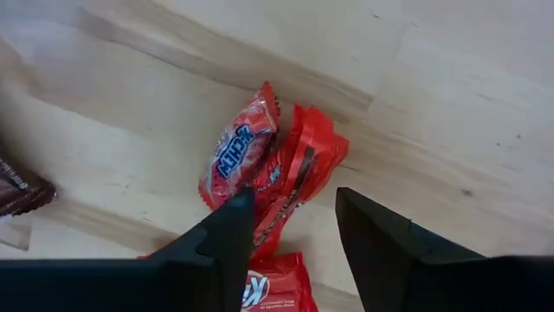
Do we move right or left to line up with the red candy near (247, 139)?
Answer:
My answer: left.
Vertically, in the tool's frame, how far is it from the tool tip's line to the red candy near (247, 139)?
Answer:
The red candy near (247, 139) is 2.3 cm up.
How much distance separates the camera from the red candy near (247, 139)?
Answer:
It's about 11.2 cm away.
